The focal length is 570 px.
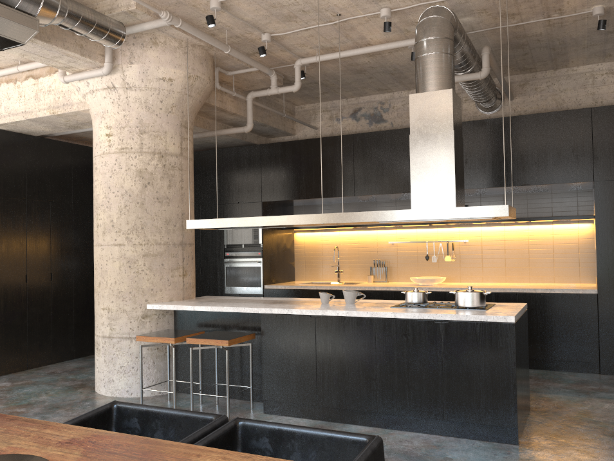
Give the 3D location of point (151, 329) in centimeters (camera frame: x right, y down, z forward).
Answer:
(-160, 101, 587)

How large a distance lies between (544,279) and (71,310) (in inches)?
255

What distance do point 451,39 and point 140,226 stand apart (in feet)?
11.4

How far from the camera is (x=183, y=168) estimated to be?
6197 millimetres

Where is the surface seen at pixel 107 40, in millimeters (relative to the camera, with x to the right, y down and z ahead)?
(-1728, -1639, 4958)

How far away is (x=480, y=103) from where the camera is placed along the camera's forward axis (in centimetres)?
740

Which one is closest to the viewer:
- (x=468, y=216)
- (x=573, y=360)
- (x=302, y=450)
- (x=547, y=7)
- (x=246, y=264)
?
(x=302, y=450)

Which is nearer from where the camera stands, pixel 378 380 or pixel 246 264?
pixel 378 380

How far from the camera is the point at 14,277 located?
7168mm

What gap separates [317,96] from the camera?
344 inches

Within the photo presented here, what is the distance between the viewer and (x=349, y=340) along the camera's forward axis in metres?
4.77

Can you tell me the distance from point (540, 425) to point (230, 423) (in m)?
3.19

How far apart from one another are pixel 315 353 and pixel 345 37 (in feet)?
11.5

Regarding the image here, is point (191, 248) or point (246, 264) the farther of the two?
point (246, 264)

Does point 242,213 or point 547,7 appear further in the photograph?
point 242,213

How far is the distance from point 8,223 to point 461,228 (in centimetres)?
598

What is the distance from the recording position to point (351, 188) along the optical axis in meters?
7.75

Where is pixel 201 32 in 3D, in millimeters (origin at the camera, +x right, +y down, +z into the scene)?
(-1027, -1920, 5554)

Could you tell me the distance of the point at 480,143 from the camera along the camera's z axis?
7.01 metres

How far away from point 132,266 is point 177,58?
2.18 metres

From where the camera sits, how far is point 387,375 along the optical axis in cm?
462

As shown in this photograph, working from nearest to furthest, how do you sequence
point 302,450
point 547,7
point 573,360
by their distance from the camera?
point 302,450 → point 547,7 → point 573,360

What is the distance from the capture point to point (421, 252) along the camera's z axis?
8326 mm
